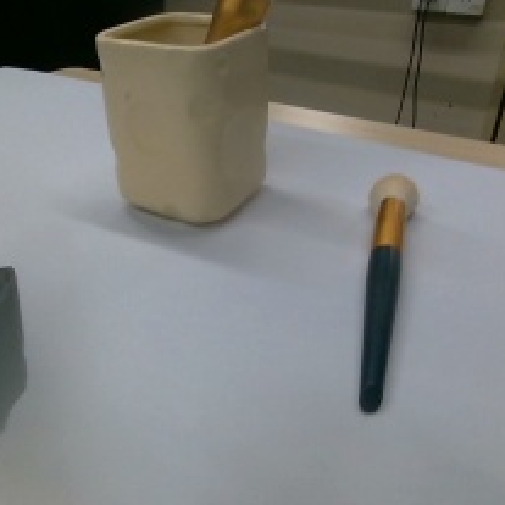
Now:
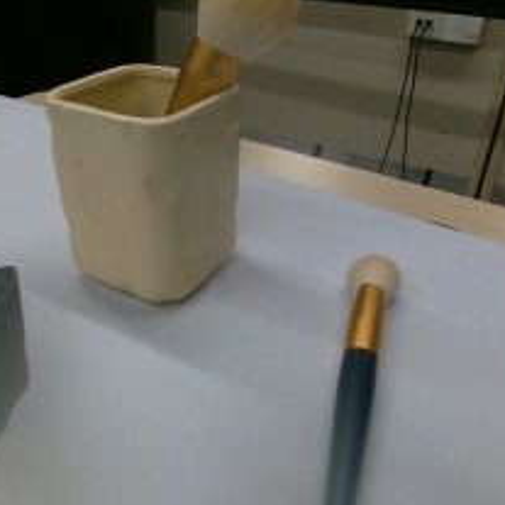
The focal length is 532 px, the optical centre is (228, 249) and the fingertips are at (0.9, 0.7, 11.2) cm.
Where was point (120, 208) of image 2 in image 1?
[166, 132]
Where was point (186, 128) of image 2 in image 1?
[225, 55]
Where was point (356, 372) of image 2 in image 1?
[383, 265]
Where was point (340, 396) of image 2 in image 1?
[369, 290]
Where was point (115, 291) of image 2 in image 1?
[159, 217]
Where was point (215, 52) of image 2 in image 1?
out of view
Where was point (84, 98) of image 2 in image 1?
[131, 37]
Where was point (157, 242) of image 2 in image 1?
[199, 163]
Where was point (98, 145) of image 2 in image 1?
[147, 74]
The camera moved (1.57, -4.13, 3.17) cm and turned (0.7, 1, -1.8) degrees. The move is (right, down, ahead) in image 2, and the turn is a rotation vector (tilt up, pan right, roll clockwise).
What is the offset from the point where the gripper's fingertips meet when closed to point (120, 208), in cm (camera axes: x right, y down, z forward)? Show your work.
In image 1: (166, 132)
Lens distortion: small
Corrected for the turn = (166, 132) rotated by (-0.7, -1, 1.8) degrees = (160, 137)
Parallax in y = 137 - 208 = -71 px
Pixels from centre = 137 - 249 = -112 px
Depth = (focal length * move down - pixels from centre * move ahead) / parallax = (532 * (-4.13) - (-112) * 3.17) / (-71) = (-2197.16 - (-355.04)) / (-71) = -1842.12 / (-71) = 25.9 cm
Right of the camera = (x - centre x) * depth / focal length = (120 - 228) * 25.9 / 532 = -5.3 cm
Down from the camera = (y - centre y) * depth / focal length = (208 - 249) * 25.9 / 532 = -2.0 cm
From the fingertips = (right, down, depth) - fingertips = (-5.3, -2.0, 25.9) - (0.9, 0.7, 11.2) = (-6.2, -2.7, 14.7) cm
Between the fingers? no
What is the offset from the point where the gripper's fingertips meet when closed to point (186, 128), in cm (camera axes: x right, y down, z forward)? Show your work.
In image 1: (225, 55)
Lens distortion: small
Corrected for the turn = (225, 55) rotated by (-0.7, -1, 1.8) degrees = (222, 62)
Parallax in y = 62 - 128 = -66 px
Pixels from centre = 62 - 249 = -187 px
Depth = (focal length * move down - pixels from centre * move ahead) / parallax = (532 * (-4.13) - (-187) * 3.17) / (-66) = (-2197.16 - (-592.79)) / (-66) = -1604.37 / (-66) = 24.3 cm
Right of the camera = (x - centre x) * depth / focal length = (186 - 228) * 24.3 / 532 = -1.9 cm
Down from the camera = (y - centre y) * depth / focal length = (128 - 249) * 24.3 / 532 = -5.5 cm
From the fingertips = (right, down, depth) - fingertips = (-1.9, -5.5, 24.3) - (0.9, 0.7, 11.2) = (-2.8, -6.2, 13.1) cm
Between the fingers? no
